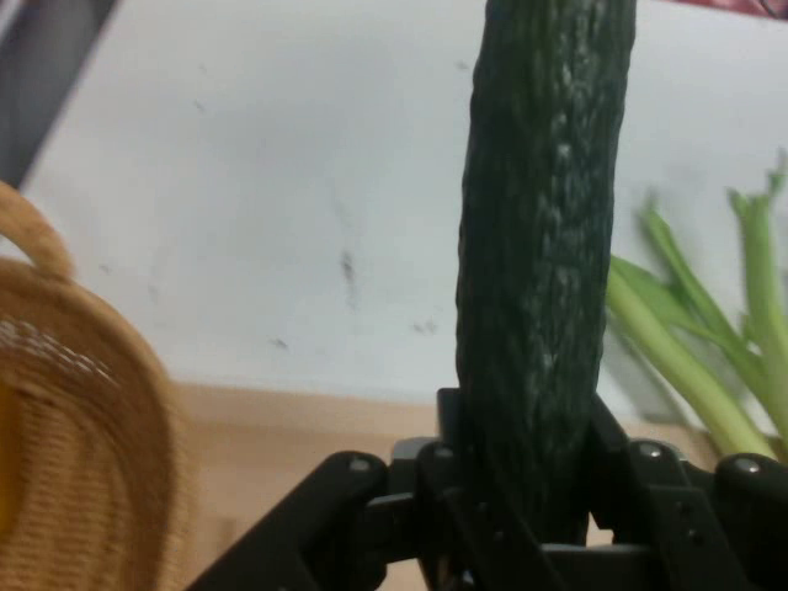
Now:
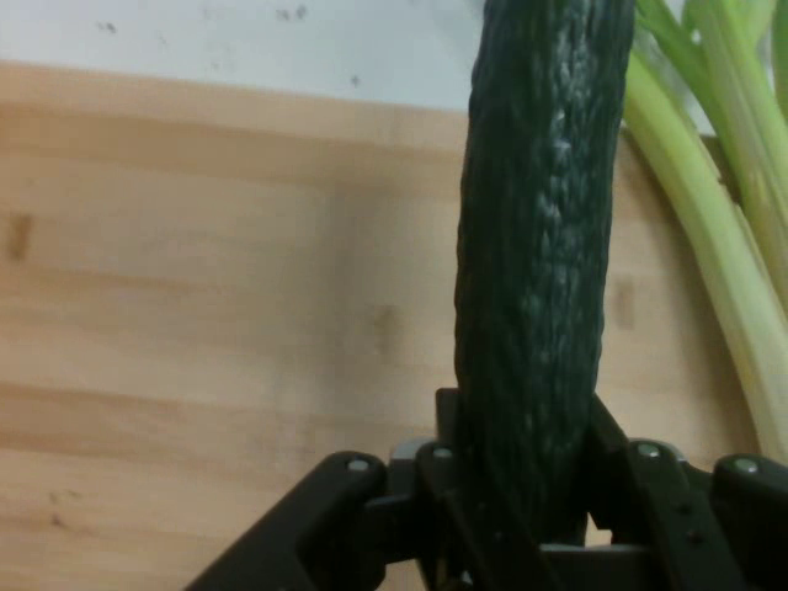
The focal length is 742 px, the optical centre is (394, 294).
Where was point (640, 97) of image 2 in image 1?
[732, 419]
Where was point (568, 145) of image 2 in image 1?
moved
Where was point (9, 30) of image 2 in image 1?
[220, 361]
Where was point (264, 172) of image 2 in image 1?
hidden
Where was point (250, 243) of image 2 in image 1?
hidden
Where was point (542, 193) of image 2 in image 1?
moved
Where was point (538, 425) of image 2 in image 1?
moved
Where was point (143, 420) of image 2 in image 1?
out of view
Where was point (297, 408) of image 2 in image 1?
out of view
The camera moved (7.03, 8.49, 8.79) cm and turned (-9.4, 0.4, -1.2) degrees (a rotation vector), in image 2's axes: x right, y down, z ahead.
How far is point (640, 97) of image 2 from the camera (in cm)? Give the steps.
Same point in image 1: (732, 419)
Lens distortion: small
Without the rotation = (732, 419) rotated by (9.4, -0.4, 1.2) degrees = (719, 303)
Shift in y = 303 - 97 = 206 px
Pixels from centre = 303 - 294 = 9 px
Depth = (focal length · move down - pixels from centre · move ahead) / shift = (742 · 8.49 - 9 · 8.79) / 206 = (6299.58 - 79.11) / 206 = 6220.47 / 206 = 30.2 cm
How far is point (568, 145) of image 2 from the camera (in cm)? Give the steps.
Same point in image 1: it moved, so can't triangulate
Depth ≈ 13.9 cm
